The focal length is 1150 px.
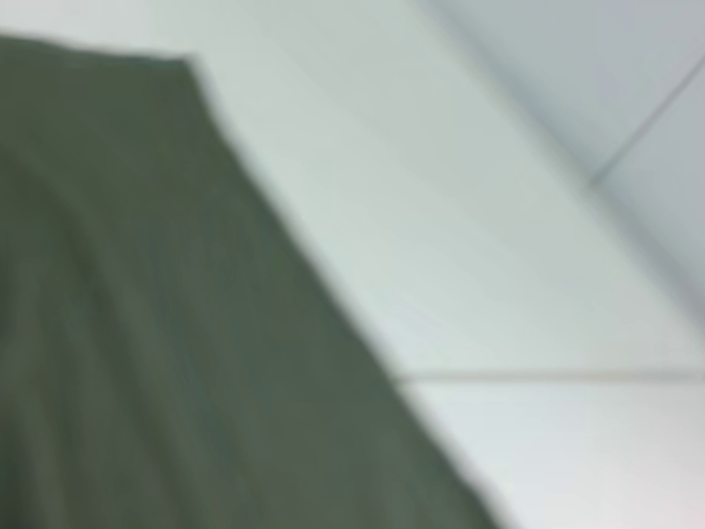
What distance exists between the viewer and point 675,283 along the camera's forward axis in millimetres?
932

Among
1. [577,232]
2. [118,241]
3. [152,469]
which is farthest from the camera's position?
[577,232]

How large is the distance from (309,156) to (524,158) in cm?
30.7

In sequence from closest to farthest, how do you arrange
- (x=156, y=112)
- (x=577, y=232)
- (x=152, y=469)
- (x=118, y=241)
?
(x=152, y=469), (x=118, y=241), (x=156, y=112), (x=577, y=232)

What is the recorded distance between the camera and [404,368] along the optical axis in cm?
61.1

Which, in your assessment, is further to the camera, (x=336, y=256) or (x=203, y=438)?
(x=336, y=256)

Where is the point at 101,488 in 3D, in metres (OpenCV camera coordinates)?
(-0.090, 0.080, 0.413)

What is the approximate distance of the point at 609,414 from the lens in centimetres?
72.3

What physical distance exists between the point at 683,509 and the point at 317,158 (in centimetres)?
29.8

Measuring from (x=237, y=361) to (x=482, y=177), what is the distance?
0.42 meters

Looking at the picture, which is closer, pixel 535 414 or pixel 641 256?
pixel 535 414

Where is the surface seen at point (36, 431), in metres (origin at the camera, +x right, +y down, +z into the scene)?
(-0.113, 0.060, 0.412)

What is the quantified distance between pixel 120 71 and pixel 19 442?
0.31 m

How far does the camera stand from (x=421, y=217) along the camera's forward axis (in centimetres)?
77.1

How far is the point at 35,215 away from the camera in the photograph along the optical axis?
50.7 centimetres

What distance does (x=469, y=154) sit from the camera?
0.91 meters

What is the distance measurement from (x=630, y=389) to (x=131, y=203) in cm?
36.8

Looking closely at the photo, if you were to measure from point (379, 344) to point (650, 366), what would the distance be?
11.02 inches

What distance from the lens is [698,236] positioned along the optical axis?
92.0 cm

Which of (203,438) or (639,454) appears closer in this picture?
(203,438)

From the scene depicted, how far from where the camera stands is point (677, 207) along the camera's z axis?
0.93 metres

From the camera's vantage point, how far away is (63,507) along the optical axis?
0.39 meters

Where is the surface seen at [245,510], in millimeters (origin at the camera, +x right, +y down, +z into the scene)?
(-41, 95, 450)
